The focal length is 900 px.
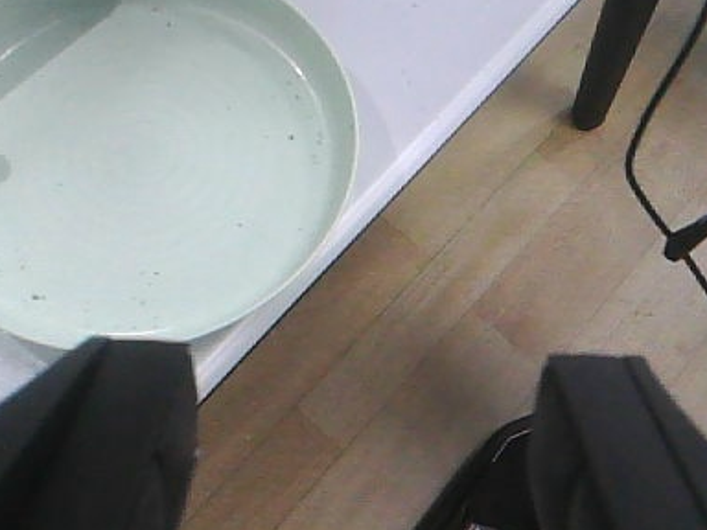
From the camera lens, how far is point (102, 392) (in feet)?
0.33

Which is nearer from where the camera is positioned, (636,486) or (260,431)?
(636,486)

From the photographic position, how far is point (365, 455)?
1.10m

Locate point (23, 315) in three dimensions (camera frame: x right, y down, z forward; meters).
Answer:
(-0.128, 0.019, 0.356)

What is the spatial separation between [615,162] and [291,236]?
944 millimetres

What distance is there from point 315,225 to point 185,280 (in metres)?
0.06

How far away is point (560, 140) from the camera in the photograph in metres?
1.24

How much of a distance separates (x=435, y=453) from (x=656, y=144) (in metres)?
0.53

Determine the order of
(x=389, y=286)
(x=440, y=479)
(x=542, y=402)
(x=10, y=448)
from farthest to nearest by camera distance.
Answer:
1. (x=389, y=286)
2. (x=440, y=479)
3. (x=542, y=402)
4. (x=10, y=448)

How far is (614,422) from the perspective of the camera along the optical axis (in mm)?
97

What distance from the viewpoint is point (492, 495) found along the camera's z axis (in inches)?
39.18

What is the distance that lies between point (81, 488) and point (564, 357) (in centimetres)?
5.7

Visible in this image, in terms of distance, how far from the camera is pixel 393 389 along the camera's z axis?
1.12 m

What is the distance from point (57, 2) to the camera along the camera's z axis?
15.82 inches

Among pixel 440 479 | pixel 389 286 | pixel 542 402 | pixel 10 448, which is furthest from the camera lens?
pixel 389 286

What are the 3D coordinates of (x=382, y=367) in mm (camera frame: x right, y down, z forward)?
(36, 126, 1133)

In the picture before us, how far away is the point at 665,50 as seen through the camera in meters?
1.30

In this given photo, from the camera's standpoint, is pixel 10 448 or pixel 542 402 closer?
pixel 10 448

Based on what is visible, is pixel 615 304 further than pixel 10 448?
Yes

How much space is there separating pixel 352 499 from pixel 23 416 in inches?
40.22

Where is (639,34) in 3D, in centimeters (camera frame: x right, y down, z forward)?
(33.4, -26.9, 103.3)

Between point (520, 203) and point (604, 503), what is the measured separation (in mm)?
1141

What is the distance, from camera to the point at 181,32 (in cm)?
40.9
